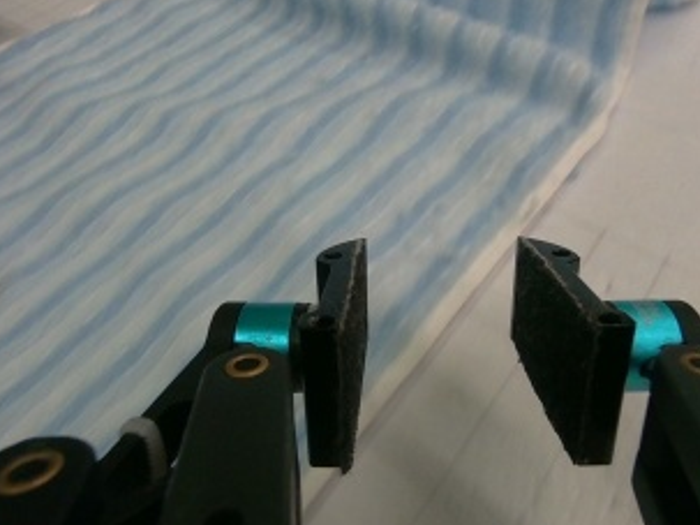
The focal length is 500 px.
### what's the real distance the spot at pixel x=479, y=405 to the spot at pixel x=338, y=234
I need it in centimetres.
7.1 centimetres

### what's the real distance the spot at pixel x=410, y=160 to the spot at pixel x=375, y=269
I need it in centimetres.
4.9 centimetres

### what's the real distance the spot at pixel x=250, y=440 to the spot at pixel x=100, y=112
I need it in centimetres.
21.2 centimetres

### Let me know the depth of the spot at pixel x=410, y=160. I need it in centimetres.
18.2 centimetres

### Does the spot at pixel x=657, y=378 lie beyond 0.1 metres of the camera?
nope

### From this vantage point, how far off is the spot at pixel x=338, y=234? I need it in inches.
6.5 inches

